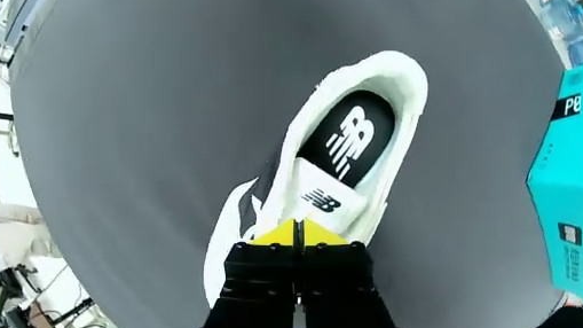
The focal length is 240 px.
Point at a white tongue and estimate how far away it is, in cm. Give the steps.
Position in the image: (320, 197)
Opposite edges: (290, 187), (364, 208)
Size in the image = sqrt((364 - 290)^2 + (208 - 187)^2) = 77 px
Real size: about 5.1 cm
Depth = focal length * real size / size in the image = 240 * 5.1 / 77 = 15.9 cm
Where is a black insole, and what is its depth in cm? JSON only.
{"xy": [353, 134], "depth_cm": 20.0}
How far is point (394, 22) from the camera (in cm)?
25.1
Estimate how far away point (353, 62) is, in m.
0.249
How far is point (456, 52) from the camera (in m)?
0.249
